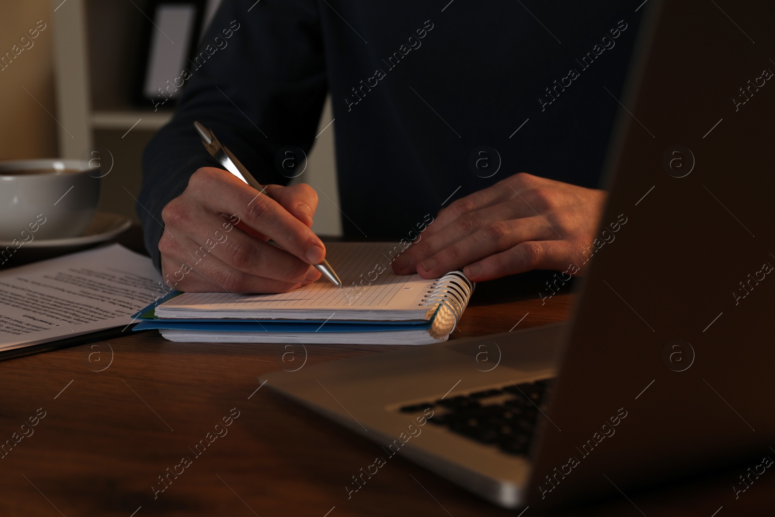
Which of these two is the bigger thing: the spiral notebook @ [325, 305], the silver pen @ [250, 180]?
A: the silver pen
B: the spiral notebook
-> B: the spiral notebook
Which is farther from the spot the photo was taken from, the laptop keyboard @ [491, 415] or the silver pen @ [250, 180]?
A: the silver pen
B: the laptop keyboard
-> A: the silver pen
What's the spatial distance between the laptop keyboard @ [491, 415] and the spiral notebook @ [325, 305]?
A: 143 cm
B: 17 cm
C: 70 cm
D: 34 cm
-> B: 17 cm
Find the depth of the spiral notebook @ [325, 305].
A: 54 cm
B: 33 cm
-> A: 54 cm
